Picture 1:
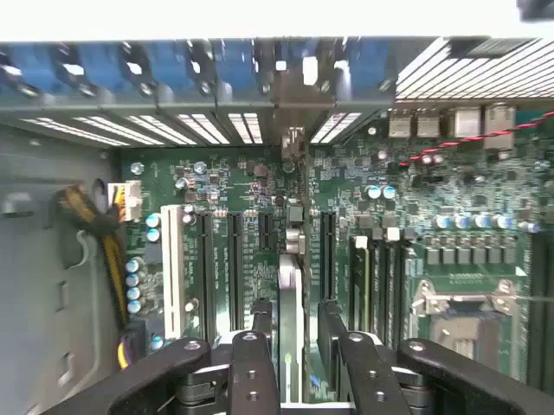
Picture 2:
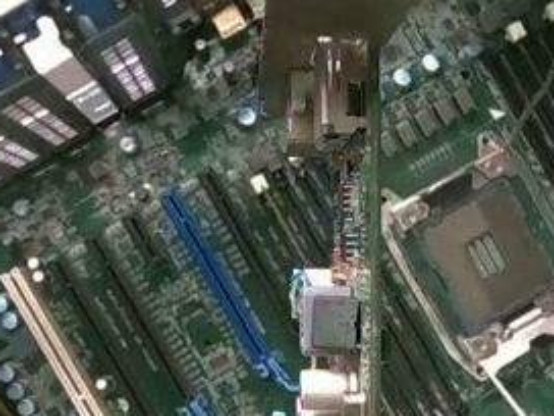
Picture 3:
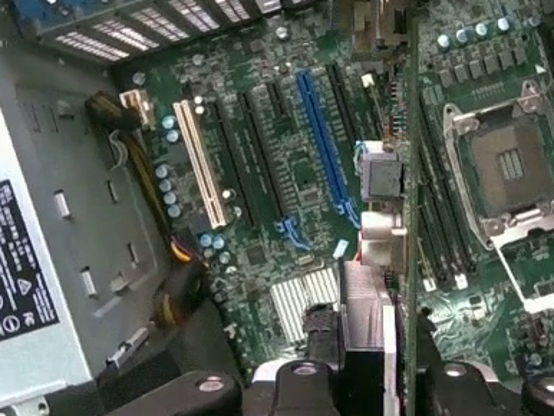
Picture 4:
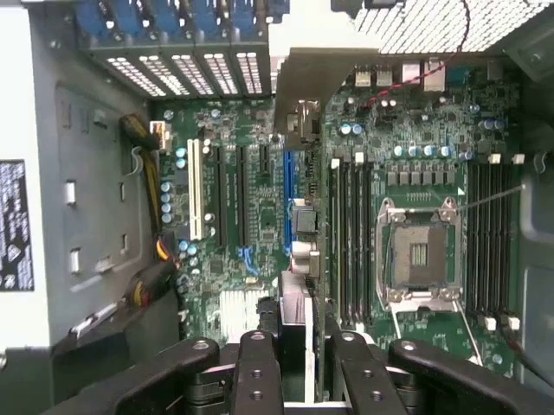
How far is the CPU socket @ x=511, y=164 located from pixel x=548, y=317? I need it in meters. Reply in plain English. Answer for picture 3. It's about 0.110 metres.
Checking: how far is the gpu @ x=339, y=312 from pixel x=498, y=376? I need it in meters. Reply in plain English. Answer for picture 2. Roughly 0.266 metres.
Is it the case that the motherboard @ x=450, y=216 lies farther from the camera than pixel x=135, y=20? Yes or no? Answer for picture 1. yes
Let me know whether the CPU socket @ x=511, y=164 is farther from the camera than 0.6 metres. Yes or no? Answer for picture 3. no
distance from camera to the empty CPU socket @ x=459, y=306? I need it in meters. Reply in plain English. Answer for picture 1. Its depth is about 0.231 metres.
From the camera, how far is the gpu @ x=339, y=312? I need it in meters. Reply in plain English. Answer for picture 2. Its depth is about 0.132 metres.
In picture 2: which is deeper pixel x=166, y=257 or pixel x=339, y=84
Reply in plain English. That would be pixel x=166, y=257.
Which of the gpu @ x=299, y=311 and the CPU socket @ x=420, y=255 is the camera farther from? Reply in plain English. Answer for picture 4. The CPU socket is farther.
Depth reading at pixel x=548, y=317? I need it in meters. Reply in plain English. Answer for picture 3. Looks like 0.377 metres.
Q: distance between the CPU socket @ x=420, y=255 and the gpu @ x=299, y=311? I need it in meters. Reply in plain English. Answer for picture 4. Roughly 0.219 metres.
